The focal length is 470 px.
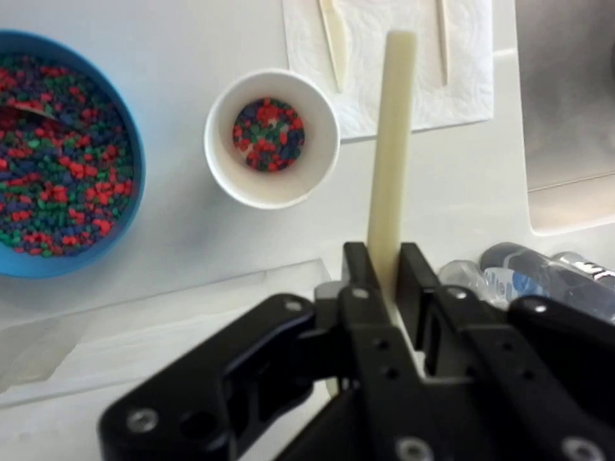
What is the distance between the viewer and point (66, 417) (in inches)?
10.74

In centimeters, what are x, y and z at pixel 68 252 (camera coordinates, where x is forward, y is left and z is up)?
(36.8, 19.0, -1.8)

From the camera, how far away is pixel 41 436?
263 mm

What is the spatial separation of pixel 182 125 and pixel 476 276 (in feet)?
0.984

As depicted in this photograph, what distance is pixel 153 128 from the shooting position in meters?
0.403

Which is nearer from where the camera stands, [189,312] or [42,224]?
[42,224]

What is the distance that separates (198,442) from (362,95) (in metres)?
0.372

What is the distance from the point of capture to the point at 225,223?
431 mm

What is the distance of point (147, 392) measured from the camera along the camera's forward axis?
0.089 metres

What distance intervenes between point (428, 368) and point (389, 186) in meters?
0.057

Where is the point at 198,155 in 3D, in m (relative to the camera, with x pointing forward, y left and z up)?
(0.413, 0.096, 0.066)

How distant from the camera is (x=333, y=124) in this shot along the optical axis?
0.308 m

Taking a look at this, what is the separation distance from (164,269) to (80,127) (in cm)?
14.5

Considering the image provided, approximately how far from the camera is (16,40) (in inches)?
12.67

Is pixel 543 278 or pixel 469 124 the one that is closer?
pixel 543 278

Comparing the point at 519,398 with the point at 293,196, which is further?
the point at 293,196

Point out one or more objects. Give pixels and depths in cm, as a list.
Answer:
- slim white spoon [393, 141]: 15.0 cm

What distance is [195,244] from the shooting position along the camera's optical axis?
0.432 meters
